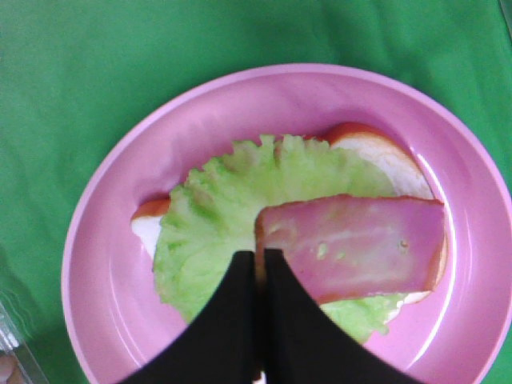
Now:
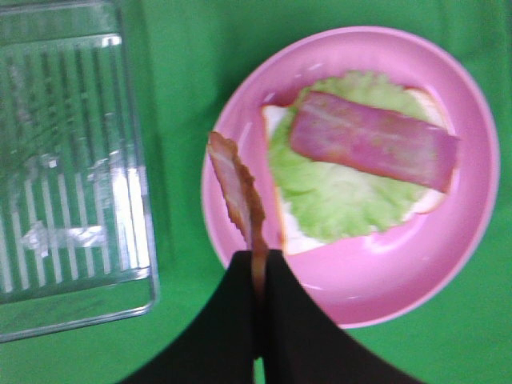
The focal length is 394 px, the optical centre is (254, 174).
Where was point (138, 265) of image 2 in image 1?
out of view
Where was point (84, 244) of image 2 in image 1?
out of view
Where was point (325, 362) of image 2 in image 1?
on the gripper
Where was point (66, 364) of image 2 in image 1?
out of view
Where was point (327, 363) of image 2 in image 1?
on the gripper
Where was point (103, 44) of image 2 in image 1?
out of view
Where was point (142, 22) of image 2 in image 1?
out of view
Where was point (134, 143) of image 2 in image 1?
out of view
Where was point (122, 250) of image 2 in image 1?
out of view
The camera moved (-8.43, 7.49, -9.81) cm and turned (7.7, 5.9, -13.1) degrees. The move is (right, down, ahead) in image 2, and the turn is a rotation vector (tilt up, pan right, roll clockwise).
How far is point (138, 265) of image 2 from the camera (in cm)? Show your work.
In image 1: out of view, so can't triangulate
Estimated depth ≈ 28.7 cm
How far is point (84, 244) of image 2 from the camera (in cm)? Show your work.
In image 1: out of view, so can't triangulate
Estimated depth ≈ 28.1 cm
